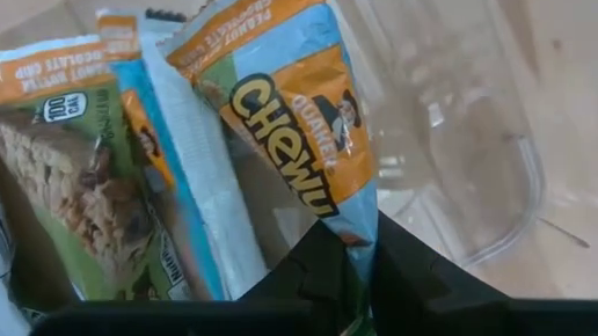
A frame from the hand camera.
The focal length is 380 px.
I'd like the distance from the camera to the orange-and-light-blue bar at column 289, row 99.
0.070 m

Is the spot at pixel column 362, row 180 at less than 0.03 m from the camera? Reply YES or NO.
NO

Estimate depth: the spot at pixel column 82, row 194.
0.104 m

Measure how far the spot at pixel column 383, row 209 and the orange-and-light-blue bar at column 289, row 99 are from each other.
0.084 m

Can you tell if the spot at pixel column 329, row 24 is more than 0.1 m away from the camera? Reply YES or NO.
NO

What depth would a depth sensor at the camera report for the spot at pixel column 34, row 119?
0.105 m

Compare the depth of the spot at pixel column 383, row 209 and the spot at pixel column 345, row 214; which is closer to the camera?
the spot at pixel column 345, row 214

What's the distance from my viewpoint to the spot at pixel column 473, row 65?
0.130 m

